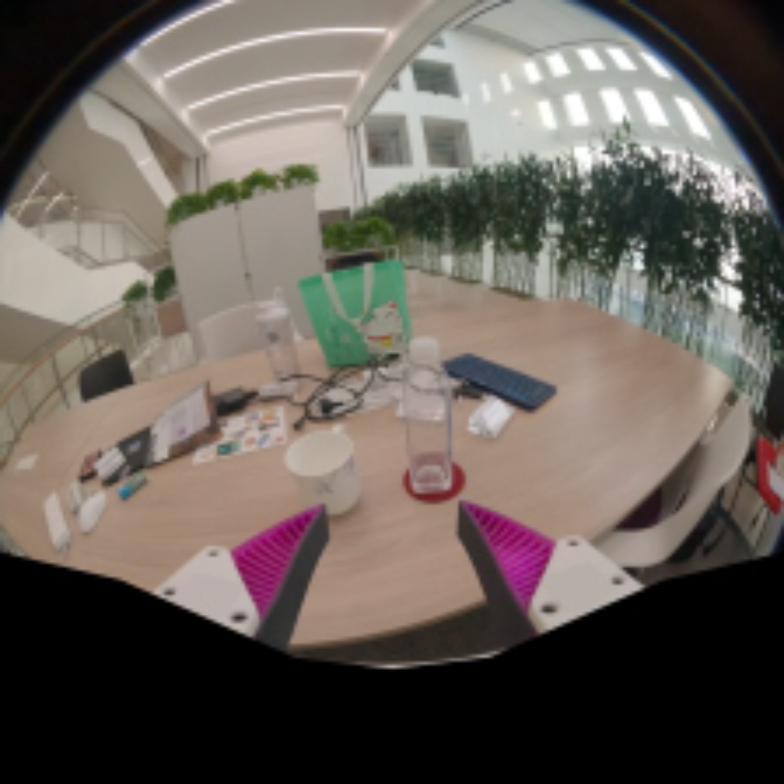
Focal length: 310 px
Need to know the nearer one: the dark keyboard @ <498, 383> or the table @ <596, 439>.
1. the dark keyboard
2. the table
2.
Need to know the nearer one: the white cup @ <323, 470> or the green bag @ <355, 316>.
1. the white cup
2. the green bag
1.
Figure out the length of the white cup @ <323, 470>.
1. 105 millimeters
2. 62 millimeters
1.
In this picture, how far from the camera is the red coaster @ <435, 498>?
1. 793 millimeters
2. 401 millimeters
2.
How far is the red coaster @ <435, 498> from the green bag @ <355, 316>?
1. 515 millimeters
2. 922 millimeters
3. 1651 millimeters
1.
